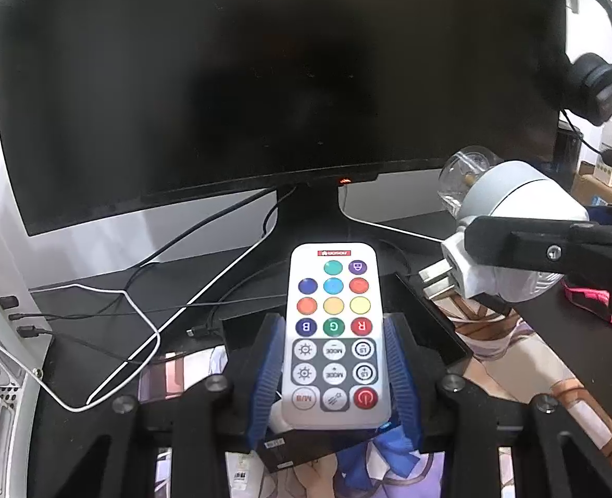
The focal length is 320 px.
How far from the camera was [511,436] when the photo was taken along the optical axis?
0.195 ft

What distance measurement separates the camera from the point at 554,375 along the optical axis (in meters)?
0.25

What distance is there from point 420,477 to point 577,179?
0.62m

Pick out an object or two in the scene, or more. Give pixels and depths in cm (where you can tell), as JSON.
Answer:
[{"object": "headset", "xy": [593, 80]}, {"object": "large dark monitor", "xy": [275, 49], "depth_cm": 20.2}, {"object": "white remote", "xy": [333, 289], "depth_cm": 13.7}]

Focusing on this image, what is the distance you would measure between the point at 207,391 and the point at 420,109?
271 millimetres

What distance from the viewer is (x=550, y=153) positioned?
0.32m

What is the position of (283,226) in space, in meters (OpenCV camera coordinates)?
(-0.032, -0.033, 0.457)

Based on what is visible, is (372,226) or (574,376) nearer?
(574,376)

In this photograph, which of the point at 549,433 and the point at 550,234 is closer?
the point at 549,433

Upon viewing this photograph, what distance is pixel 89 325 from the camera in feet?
1.17

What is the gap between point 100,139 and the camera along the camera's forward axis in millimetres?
200

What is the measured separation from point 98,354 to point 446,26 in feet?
1.67

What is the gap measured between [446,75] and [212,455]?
309 mm

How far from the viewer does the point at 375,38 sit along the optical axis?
0.693 feet

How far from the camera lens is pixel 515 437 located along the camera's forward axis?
59 millimetres

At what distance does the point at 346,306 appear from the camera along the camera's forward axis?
13.1 centimetres

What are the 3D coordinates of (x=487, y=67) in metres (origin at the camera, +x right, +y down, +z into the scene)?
(0.176, -0.180, 0.241)
